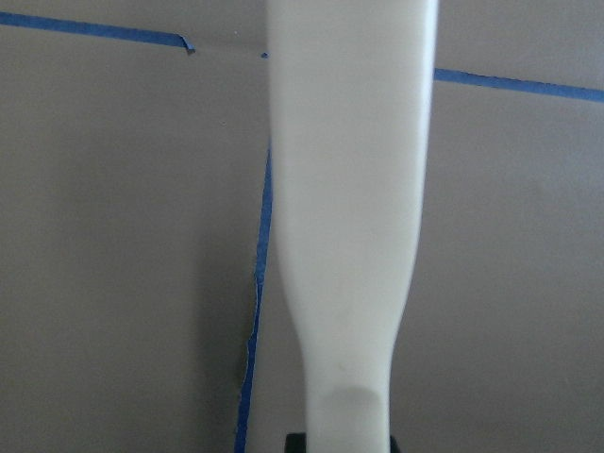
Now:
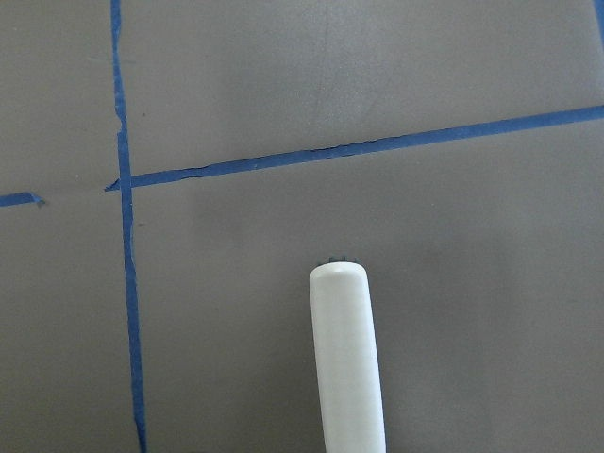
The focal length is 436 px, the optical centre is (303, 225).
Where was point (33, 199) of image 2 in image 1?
[184, 44]
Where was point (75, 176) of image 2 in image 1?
[234, 32]
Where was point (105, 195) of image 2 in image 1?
[262, 61]
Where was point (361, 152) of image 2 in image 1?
[512, 87]
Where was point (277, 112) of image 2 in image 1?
[449, 26]
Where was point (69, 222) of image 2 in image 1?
[220, 79]
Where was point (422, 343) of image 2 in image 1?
[511, 259]
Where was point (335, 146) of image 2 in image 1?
[491, 75]
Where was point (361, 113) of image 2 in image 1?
[522, 51]
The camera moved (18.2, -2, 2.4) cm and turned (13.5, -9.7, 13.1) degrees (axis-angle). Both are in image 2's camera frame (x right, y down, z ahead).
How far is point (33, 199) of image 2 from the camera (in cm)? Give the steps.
In image 1: (184, 44)
Lens distortion: small
Without the rotation = (184, 44) rotated by (-13.5, 9.7, -13.1) degrees = (242, 179)
Shift in x = 242 - 33 = 209 px
Pixels from centre = 242 - 303 = -61 px
Depth = (focal length * move right - pixels from centre * move ahead) / shift = (436 * 18.2 - (-61) * 2.4) / 209 = (7935.2 - (-146.4)) / 209 = 8081.6 / 209 = 38.7 cm
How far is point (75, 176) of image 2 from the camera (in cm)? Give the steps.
In image 1: (234, 32)
Lens distortion: small
Without the rotation = (234, 32) rotated by (-13.5, 9.7, -13.1) degrees = (283, 157)
Shift in x = 283 - 75 = 208 px
Pixels from centre = 283 - 303 = -20 px
Depth = (focal length * move right - pixels from centre * move ahead) / shift = (436 * 18.2 - (-20) * 2.4) / 208 = (7935.2 - (-48)) / 208 = 7983.2 / 208 = 38.4 cm
